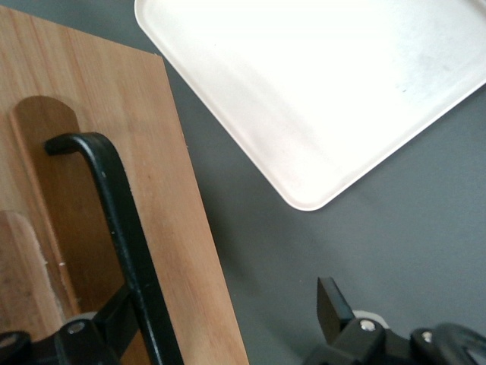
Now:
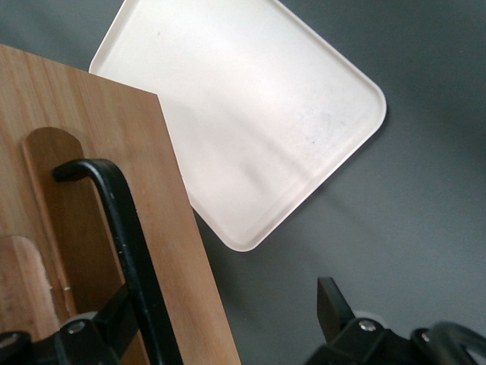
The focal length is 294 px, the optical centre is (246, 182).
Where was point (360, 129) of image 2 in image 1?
[468, 76]
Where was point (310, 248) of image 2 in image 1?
[385, 210]
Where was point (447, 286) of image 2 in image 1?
out of view
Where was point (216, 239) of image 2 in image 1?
[274, 197]
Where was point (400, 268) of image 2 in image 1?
out of view
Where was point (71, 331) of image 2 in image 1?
on the gripper
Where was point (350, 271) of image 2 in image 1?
[429, 238]
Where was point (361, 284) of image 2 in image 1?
[440, 251]
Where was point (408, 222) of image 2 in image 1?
out of view
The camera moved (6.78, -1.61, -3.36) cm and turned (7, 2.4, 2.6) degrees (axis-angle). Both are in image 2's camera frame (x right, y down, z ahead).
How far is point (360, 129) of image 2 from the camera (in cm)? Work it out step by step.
In image 1: (468, 76)
Lens distortion: small
With the camera's turn undone = (468, 76) rotated by (-7, -2.4, -2.6) degrees = (438, 109)
Disparity in x = 438 - 360 = 78 px
Pixels from centre = 438 - 246 = 192 px
Depth = (focal length * move right - pixels from centre * move ahead) / disparity = (294 * 6.78 - 192 * (-3.36)) / 78 = (1993.32 - (-645.12)) / 78 = 2638.44 / 78 = 33.8 cm
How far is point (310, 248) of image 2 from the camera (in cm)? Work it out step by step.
In image 1: (385, 210)
Lens distortion: small
With the camera's turn undone = (385, 210) rotated by (-7, -2.4, -2.6) degrees = (374, 240)
Disparity in x = 374 - 310 = 64 px
Pixels from centre = 374 - 246 = 128 px
Depth = (focal length * move right - pixels from centre * move ahead) / disparity = (294 * 6.78 - 128 * (-3.36)) / 64 = (1993.32 - (-430.08)) / 64 = 2423.4 / 64 = 37.9 cm
